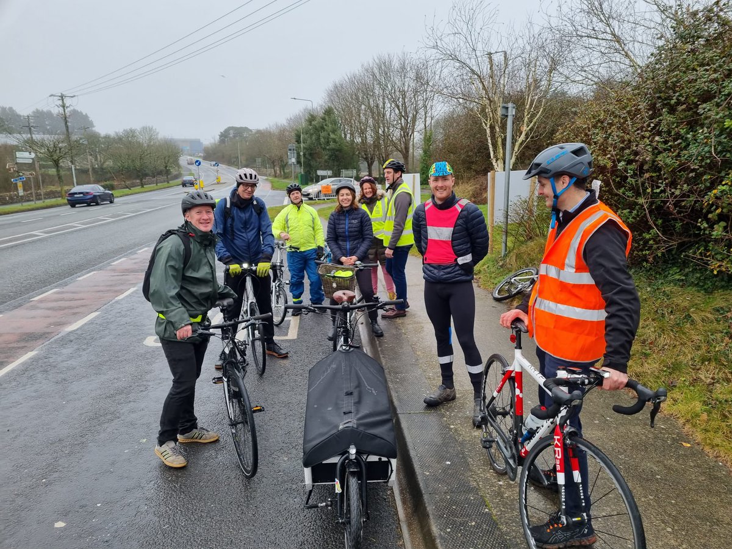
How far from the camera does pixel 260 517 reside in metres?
3.02

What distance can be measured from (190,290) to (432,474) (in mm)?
2261

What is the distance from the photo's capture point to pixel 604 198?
5934 millimetres

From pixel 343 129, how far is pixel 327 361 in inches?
1947

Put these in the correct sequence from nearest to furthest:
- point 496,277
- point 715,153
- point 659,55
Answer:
point 715,153, point 659,55, point 496,277

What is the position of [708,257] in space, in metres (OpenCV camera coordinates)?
(3.56, -0.18, 4.76)

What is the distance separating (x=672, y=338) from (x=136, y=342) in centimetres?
648

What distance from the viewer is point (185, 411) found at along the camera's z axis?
384 centimetres

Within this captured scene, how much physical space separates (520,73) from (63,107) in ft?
153

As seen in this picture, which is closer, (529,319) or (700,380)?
(529,319)

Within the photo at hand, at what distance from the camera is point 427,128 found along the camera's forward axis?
41.7 m

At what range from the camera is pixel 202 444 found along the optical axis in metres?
3.91

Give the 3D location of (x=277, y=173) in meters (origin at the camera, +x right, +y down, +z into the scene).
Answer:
(-15.25, -17.34, 78.75)

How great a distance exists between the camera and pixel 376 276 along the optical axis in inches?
258

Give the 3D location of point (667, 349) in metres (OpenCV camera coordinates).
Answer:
(2.93, 0.73, 4.46)

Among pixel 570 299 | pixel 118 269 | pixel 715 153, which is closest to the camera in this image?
pixel 570 299

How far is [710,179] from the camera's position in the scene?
4.45 metres

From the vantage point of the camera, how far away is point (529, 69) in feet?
56.0

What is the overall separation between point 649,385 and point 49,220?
2640cm

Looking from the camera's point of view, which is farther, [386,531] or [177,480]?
[177,480]

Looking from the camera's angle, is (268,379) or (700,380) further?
(268,379)

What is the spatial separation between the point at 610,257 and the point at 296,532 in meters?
2.43

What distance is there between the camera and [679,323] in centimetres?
461
